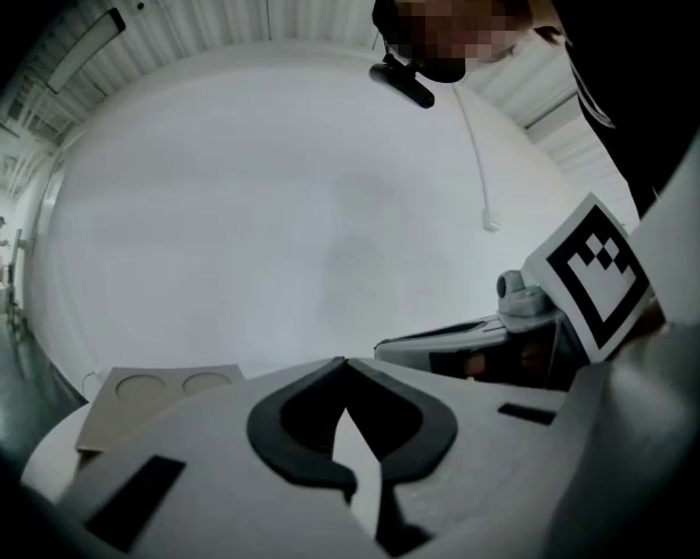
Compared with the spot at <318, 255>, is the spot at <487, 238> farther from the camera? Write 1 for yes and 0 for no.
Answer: 1
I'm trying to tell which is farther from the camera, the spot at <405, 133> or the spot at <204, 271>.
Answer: The spot at <405, 133>.
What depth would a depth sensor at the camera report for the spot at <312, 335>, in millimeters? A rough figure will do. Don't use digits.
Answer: Four hundred ninety-eight millimetres.
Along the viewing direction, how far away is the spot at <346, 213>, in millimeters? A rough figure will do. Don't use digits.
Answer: Five hundred twenty-seven millimetres.
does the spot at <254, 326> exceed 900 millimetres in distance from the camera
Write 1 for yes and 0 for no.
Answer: 0
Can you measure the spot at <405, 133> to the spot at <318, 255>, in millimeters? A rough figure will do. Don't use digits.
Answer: Six hundred forty-seven millimetres.
